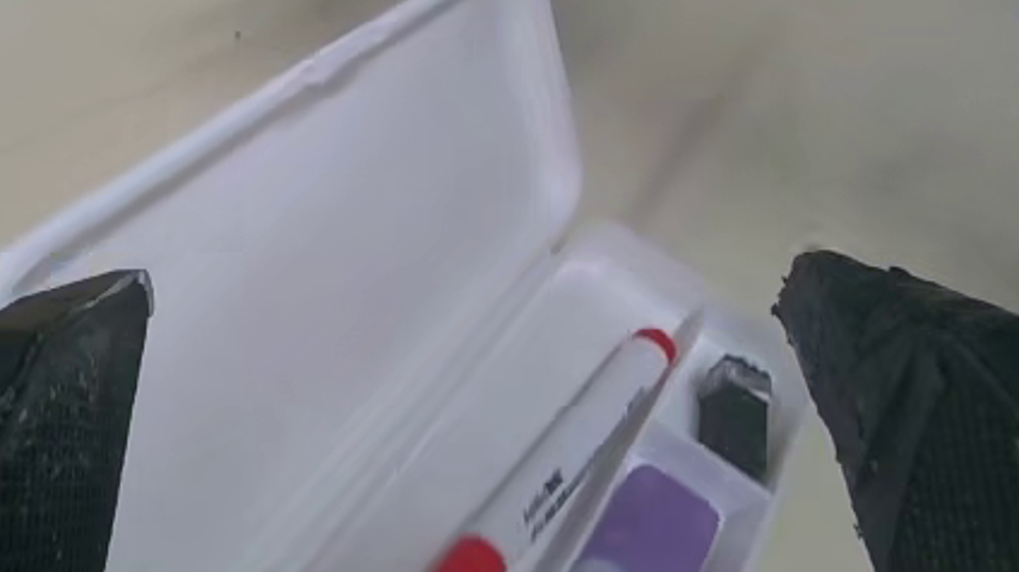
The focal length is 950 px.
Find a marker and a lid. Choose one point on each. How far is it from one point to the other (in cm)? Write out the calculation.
Marker: pixel (537, 489), depth ≈ 23.4 cm
Lid: pixel (313, 183), depth ≈ 21.0 cm
Gap in the image plane ≈ 9.2 cm
Depth gap = 23.4 - 21.0 = 2.4 cm
Total distance = √(gap in the image plane² + depth gap²) = √(9.2² + 2.4²) = 9.5 cm
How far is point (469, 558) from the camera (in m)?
0.22
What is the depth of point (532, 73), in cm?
28.2
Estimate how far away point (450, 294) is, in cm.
26.7
